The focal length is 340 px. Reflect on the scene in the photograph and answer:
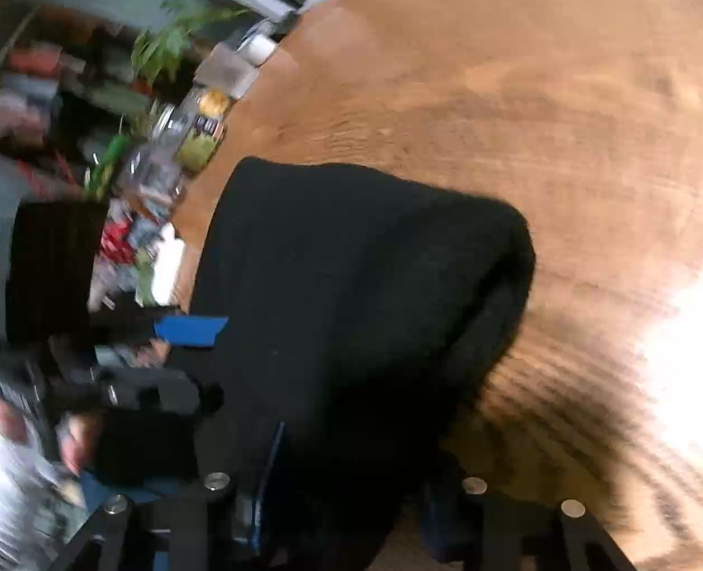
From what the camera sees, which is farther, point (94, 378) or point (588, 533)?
point (94, 378)

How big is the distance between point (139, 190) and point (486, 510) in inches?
25.74

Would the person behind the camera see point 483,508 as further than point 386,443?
No

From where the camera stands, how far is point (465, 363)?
110 millimetres

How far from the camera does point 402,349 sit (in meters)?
0.103

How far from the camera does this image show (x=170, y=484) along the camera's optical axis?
146 mm

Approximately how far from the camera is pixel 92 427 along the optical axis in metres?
0.117

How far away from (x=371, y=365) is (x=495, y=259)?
52mm

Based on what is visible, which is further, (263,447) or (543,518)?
(263,447)

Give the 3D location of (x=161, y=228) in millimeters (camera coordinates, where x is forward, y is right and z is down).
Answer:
(558, -343, -113)

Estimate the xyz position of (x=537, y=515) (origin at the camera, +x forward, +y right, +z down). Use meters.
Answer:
(0.058, 0.044, 0.052)

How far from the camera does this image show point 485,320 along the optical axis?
4.34 inches

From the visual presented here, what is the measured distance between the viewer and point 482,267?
10.2 cm

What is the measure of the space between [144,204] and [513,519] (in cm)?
65.9

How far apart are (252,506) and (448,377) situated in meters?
0.073

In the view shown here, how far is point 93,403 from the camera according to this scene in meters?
0.110

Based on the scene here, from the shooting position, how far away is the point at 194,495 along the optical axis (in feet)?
0.215

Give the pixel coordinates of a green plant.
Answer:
(167, 46)
